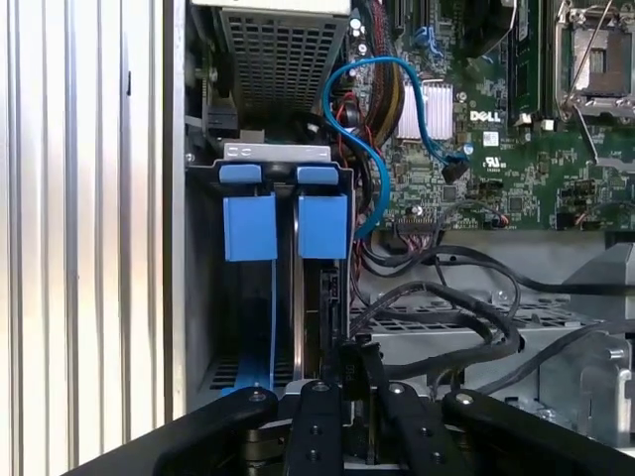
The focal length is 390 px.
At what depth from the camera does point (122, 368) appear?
29.6 cm

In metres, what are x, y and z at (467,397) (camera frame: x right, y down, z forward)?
(0.043, 0.044, 0.112)

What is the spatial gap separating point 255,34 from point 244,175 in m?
0.064

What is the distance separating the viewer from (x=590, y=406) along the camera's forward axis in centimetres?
19.8

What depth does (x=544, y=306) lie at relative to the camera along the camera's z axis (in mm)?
300

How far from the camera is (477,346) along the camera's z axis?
0.233 meters

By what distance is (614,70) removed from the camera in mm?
332

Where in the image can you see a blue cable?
(383,183)

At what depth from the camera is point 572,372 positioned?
0.698 ft

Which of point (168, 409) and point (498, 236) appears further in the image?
point (498, 236)

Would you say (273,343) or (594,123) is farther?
(594,123)

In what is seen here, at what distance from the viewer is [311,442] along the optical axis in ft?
0.289

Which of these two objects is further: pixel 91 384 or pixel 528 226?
pixel 528 226

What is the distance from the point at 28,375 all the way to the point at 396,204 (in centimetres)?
30.4

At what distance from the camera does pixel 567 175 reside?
332 millimetres

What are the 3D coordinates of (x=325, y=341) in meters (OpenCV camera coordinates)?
(0.004, 0.043, 0.171)

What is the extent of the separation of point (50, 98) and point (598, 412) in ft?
1.309

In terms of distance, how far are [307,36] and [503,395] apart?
0.228 meters

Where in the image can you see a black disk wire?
(458,299)
